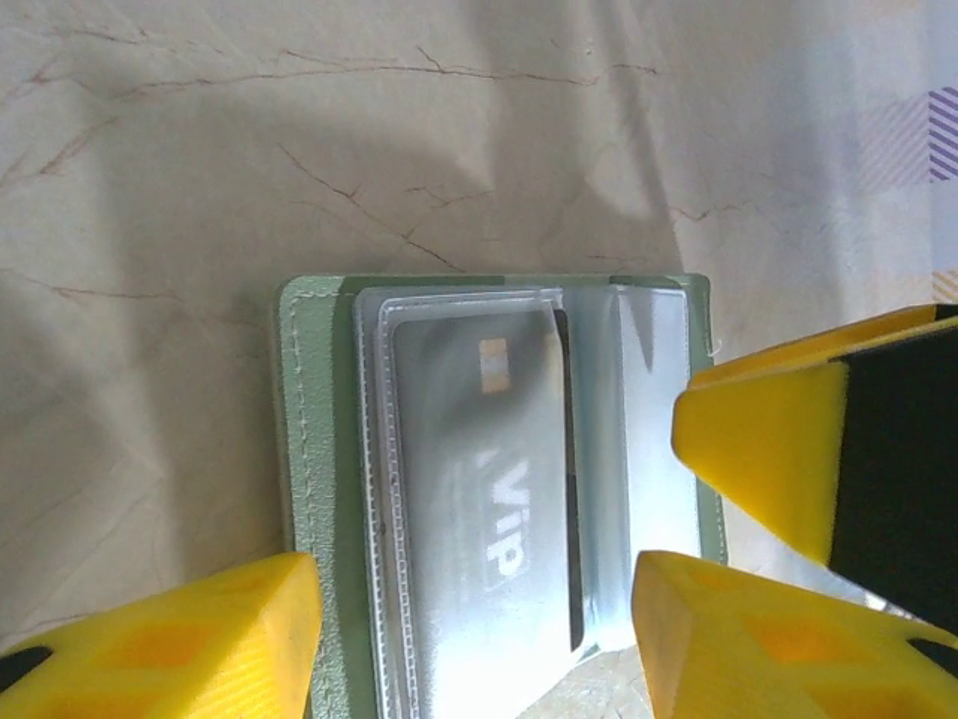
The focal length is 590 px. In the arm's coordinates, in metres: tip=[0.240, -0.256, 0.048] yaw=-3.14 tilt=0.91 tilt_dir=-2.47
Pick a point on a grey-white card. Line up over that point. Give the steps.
Grey-white card: at (479, 495)
Going straight down, the gripper lands at: (393, 559)
Gap right in the picture ≈ 0.020 m
Gap up in the picture ≈ 0.009 m
Picture right, in the arm's axes = (cos(yaw), sin(yaw)) = (cos(-3.14), sin(-3.14)) = (-1.000, -0.002)
Picture up, in the arm's axes = (-sin(yaw), cos(yaw)) = (0.002, -1.000)
Move = gap right × picture right + gap up × picture up = 0.020 × (-1.000, -0.002) + 0.009 × (0.002, -1.000) = (-0.020, -0.009) m
New position = tip + move = (0.240, -0.256) + (-0.020, -0.009) = (0.220, -0.265) m
Length of the move = √((-0.020)² + (-0.009)²) = 0.022 m
Lined up before the move (within 0.02 m)? 0.022 ≥ 0.02, so no
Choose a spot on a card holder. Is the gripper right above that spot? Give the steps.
Card holder: at (306, 448)
Going straight down, the gripper lands at: (393, 559)
Gap right in the picture ≈ -0.016 m
Gap up in the picture ≈ 0.020 m
Picture right, in the arm's axes = (cos(yaw), sin(yaw)) = (cos(-3.14), sin(-3.14)) = (-1.000, -0.002)
Picture up, in the arm's axes = (-sin(yaw), cos(yaw)) = (0.002, -1.000)
Move = gap right × picture right + gap up × picture up = -0.016 × (-1.000, -0.002) + 0.020 × (0.002, -1.000) = (0.016, -0.020) m
New position = tip + move = (0.240, -0.256) + (0.016, -0.020) = (0.256, -0.276) m
Length of the move = √(0.016² + (-0.020)²) = 0.026 m
Lined up (within 0.02 m)? 0.026 ≥ 0.02, so no
